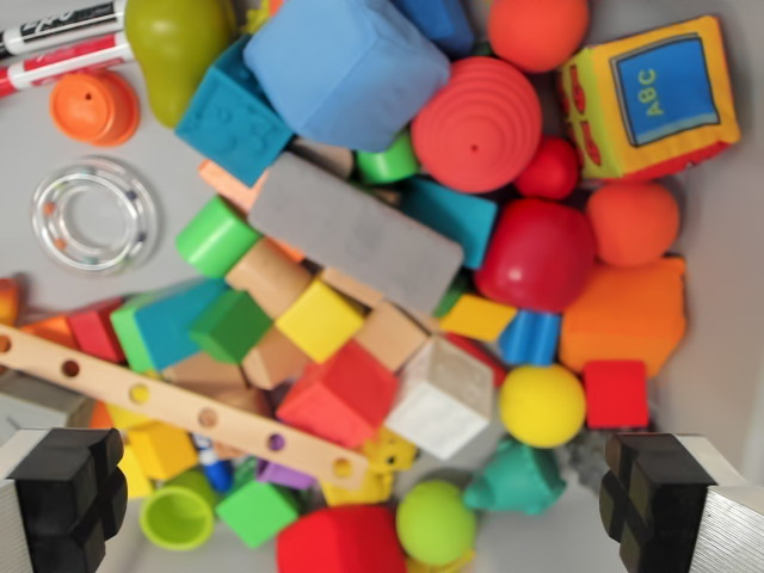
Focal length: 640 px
For a robot that picked up the holed wooden strip, which way would it carry it to reach the grey bin located at column 716, row 310, left or right in the frame? Answer: right
For the green pear to end up at the red ball located at column 536, row 254, does it shift right or left? Answer: right
Should the holed wooden strip go down or up in the frame in order to reach the red ribbed dome? Answer: up
Which way must the white cube located at column 441, row 398 move to reach the green pear, left or right? Answer: left
Compared with the holed wooden strip, is the red block located at column 340, row 541 on the right or the left in the picture? Answer: right
In the camera view, which way is the orange cap located at column 93, row 108 from the grey bin located at column 716, row 310: left or right? Answer: left
Given the location of the green ball located at column 435, row 523, what camera-frame translation (left/right, up/down, forward/back) would bring the large blue foam cube located at column 346, row 66 to it? Measure in centimetres. Answer: 5.3 centimeters right, then 27.6 centimeters down, then 15.8 centimeters forward
